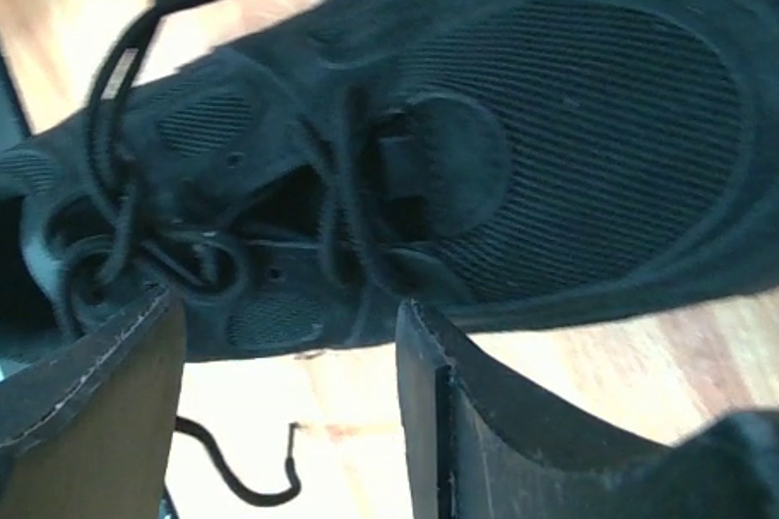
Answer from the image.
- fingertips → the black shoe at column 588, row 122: 7 centimeters
